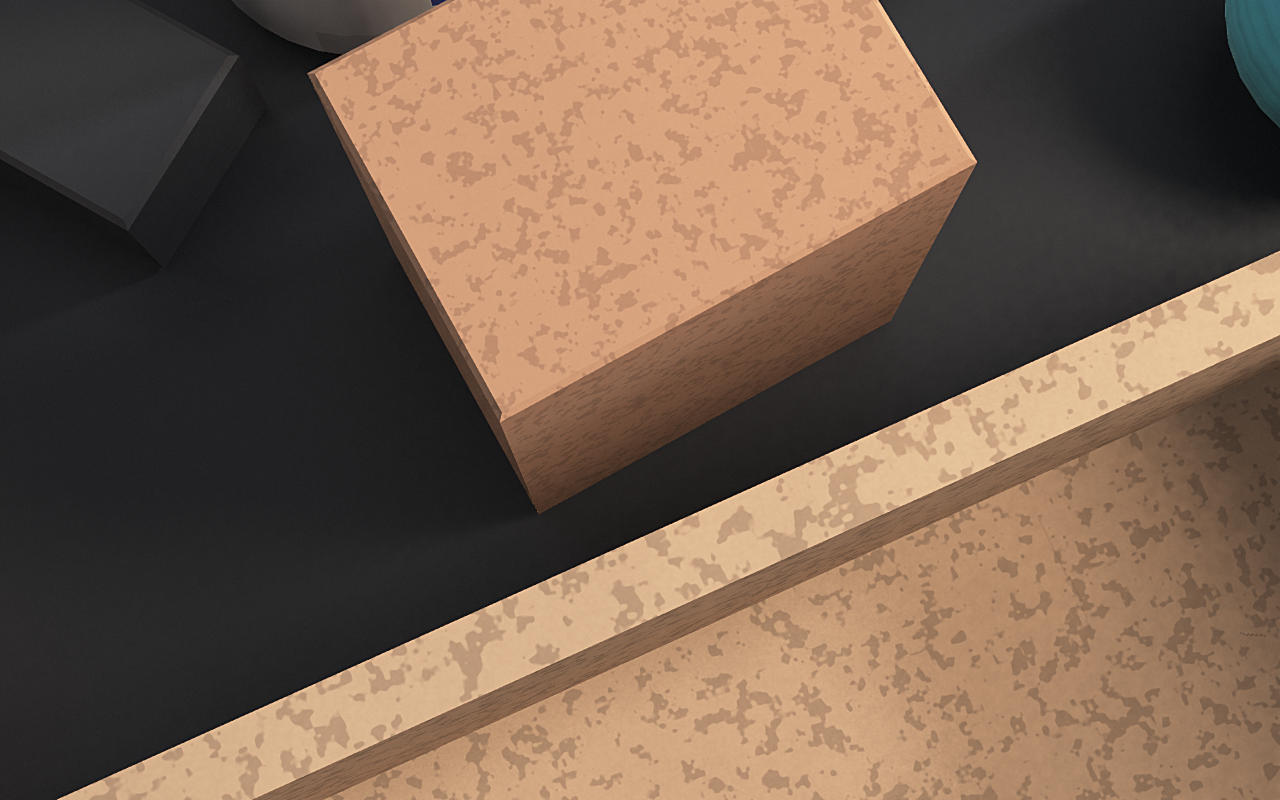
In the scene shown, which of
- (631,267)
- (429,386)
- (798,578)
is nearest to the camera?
(631,267)

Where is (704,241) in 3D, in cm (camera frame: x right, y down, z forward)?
(0.8, -2.0, 24.8)

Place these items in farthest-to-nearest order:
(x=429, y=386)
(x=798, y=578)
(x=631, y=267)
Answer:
(x=429, y=386) → (x=798, y=578) → (x=631, y=267)

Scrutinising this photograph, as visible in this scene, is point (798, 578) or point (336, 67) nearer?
point (336, 67)

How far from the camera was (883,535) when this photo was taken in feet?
0.99

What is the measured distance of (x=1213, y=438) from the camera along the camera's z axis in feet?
1.09

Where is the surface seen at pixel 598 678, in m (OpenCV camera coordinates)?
(-0.007, 0.046, 0.326)

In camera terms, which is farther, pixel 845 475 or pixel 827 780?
pixel 827 780

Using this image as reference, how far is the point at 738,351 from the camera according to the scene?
0.29 meters

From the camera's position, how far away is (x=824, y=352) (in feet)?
1.09

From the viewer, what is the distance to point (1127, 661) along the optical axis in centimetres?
32.6

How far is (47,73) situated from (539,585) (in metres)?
0.13

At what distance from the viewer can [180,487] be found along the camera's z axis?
0.34m

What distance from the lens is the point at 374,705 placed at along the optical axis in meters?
0.25

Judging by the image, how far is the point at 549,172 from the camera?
24.9 cm

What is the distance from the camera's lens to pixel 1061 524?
33.0 centimetres

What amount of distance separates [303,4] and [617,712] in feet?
0.41

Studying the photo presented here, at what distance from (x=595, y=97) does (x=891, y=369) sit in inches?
4.12

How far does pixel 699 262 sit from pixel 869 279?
0.05 m

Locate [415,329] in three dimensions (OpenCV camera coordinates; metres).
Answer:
(-0.038, -0.012, 0.340)

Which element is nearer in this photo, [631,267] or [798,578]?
[631,267]

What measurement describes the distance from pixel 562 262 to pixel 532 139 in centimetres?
1.6

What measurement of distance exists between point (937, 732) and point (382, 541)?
9.7 centimetres
